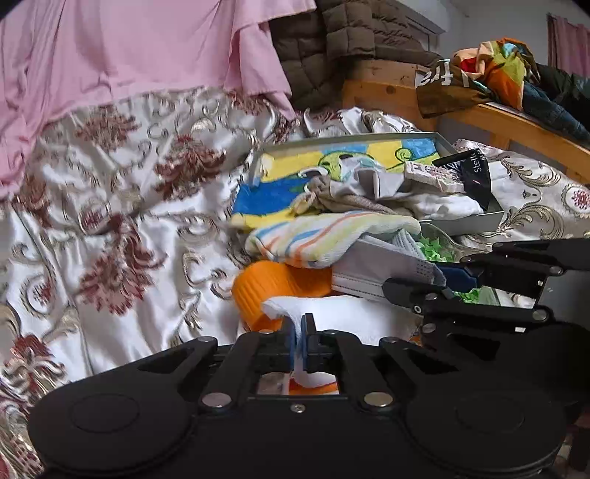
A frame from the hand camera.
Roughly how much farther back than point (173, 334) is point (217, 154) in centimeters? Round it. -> 29
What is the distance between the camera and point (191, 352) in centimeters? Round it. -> 9
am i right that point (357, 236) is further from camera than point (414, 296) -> Yes.
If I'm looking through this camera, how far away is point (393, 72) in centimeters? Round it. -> 62
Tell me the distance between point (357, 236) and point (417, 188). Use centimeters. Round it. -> 19
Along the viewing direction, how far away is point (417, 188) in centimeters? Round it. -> 33
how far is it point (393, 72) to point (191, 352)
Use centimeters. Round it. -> 82
